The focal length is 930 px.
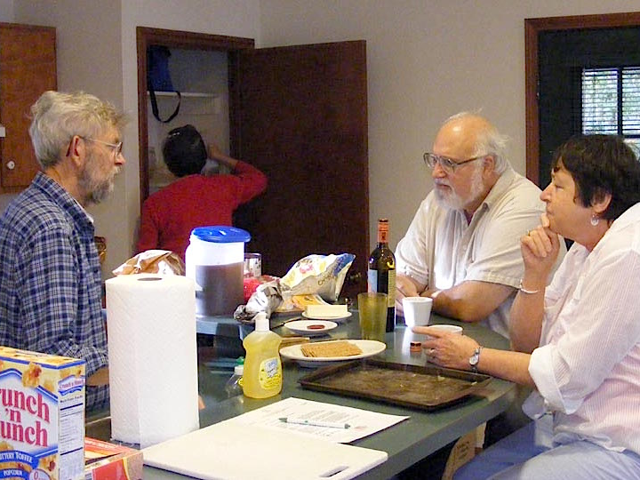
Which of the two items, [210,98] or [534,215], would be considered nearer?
[534,215]

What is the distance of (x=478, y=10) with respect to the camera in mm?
4634

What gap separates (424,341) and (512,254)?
0.72m

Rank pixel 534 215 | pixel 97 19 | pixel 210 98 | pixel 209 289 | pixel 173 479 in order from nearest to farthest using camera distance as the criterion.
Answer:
pixel 173 479 → pixel 209 289 → pixel 534 215 → pixel 97 19 → pixel 210 98

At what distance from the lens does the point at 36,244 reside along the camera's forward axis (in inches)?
89.7

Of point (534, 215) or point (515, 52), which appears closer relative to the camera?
point (534, 215)

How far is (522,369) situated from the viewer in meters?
2.17

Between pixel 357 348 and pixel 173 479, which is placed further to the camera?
pixel 357 348

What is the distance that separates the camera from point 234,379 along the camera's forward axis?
2.16 m

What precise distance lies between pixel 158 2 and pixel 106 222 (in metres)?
1.13

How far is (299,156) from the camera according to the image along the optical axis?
508 cm

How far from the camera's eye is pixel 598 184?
2291 mm

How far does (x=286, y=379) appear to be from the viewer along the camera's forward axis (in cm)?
218

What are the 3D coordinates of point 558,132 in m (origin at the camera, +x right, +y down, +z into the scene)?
(1.16, -0.52, 4.49)

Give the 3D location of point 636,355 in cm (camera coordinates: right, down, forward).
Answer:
(74, 27, 215)

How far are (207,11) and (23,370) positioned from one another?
3.82m

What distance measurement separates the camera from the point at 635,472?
213cm

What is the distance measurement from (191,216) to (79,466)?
3179 millimetres

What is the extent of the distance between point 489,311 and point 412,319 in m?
0.38

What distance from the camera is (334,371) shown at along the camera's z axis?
2189 millimetres

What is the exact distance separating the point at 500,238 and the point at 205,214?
6.44 ft

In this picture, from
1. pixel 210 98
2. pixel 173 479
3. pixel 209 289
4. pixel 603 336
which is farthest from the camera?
pixel 210 98

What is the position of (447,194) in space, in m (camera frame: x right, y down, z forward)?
(0.44, -0.16, 3.18)
